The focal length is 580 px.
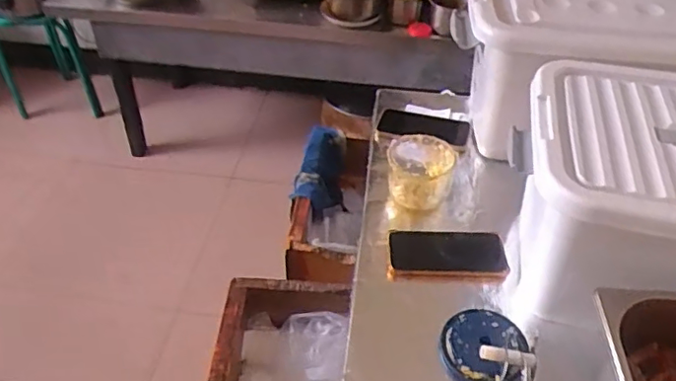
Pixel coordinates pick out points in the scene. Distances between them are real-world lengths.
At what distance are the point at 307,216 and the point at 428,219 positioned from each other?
0.218 m

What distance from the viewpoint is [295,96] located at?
107.07 inches

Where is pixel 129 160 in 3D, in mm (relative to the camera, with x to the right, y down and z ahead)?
(-882, -127, 2448)

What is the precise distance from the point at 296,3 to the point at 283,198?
28.95 inches

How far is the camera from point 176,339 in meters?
1.845

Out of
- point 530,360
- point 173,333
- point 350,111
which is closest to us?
point 530,360

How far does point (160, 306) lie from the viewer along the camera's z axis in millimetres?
1892

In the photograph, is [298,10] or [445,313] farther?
[298,10]

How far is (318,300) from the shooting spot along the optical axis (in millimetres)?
880

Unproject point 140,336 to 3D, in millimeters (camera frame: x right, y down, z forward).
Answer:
(-637, 469, 1864)

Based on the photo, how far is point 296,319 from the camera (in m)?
0.869

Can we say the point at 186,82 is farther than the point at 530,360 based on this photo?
Yes

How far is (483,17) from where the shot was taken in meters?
0.876

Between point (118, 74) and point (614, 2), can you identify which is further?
point (118, 74)

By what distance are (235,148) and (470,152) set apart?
1532mm

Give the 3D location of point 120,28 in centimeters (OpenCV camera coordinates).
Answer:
(-73.1, -54.6, 194.5)

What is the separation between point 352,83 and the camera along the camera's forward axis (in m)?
2.004

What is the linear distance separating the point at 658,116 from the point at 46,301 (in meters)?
1.896

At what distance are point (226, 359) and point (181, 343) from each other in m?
1.156

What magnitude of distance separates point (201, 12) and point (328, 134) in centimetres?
99.9

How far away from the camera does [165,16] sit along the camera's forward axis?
6.331ft

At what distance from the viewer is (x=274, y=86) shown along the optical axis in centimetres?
272.2

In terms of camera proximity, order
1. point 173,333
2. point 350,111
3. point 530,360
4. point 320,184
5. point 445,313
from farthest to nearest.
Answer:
point 350,111 > point 173,333 > point 320,184 > point 445,313 > point 530,360
